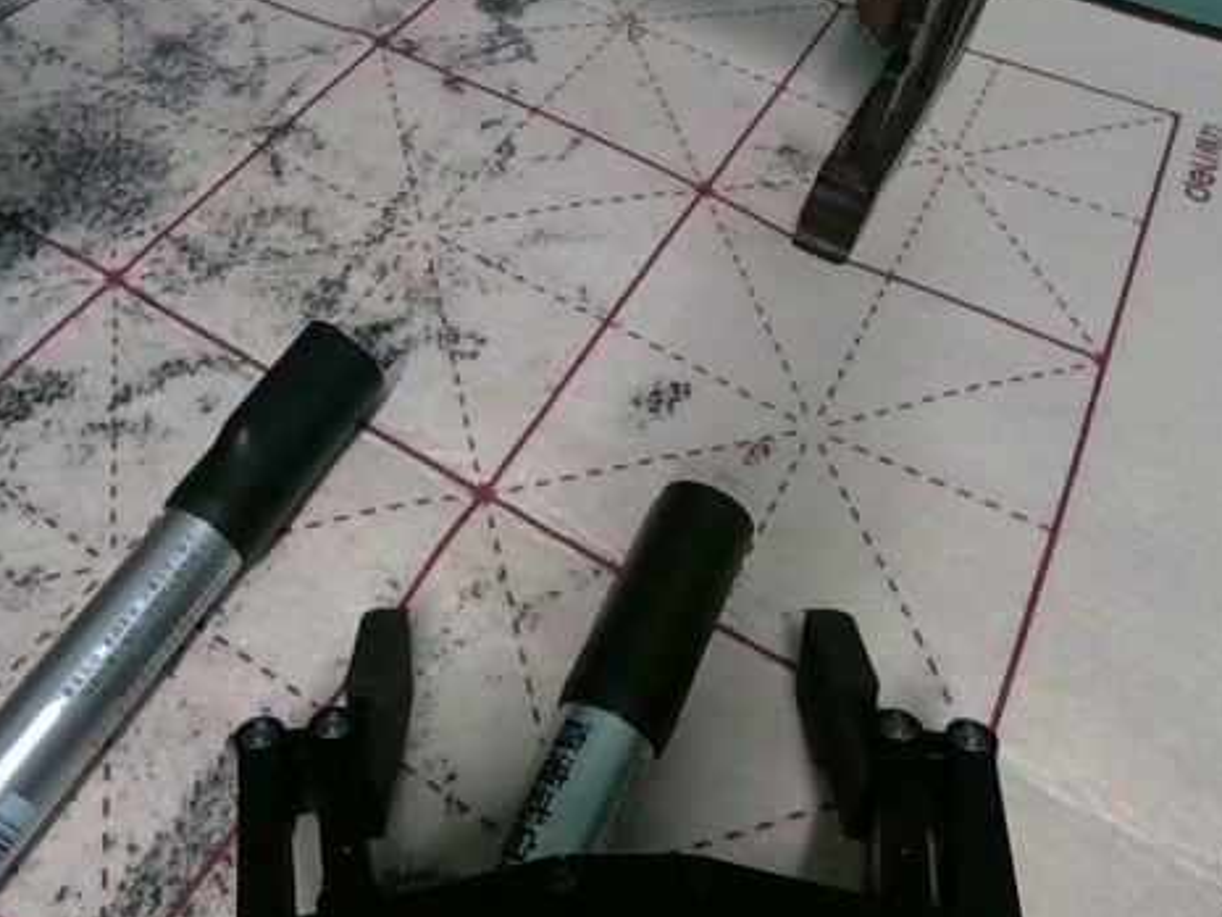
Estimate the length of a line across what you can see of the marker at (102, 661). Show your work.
Physical size ≈ 1.6 cm
Edges: (67, 633), (141, 693)
Size in pixels = √((141 - 67)² + (693 - 633)²) = 95 px
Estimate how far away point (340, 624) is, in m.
0.186
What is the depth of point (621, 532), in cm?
20.0
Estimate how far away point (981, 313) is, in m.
0.237
